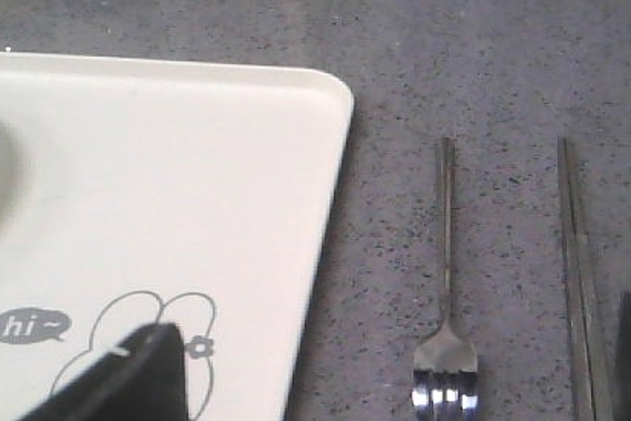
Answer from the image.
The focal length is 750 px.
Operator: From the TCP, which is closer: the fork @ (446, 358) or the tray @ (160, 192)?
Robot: fork
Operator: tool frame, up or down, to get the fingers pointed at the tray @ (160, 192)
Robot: down
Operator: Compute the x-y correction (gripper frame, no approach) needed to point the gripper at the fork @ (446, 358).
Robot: right by 0.7 inches, down by 4.1 inches
